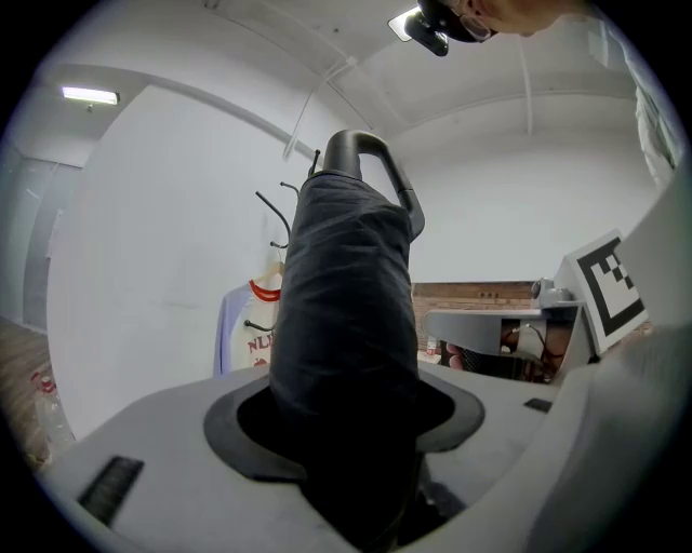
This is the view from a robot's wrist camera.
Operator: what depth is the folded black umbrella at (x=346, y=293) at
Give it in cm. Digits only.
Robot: 5.9
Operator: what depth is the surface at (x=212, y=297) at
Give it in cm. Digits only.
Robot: 64.1
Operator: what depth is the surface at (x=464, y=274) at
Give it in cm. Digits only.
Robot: 139.1
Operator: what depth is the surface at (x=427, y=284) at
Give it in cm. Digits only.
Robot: 170.5
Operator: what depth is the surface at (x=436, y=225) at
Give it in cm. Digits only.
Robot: 164.4
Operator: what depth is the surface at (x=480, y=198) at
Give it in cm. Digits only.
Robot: 135.2
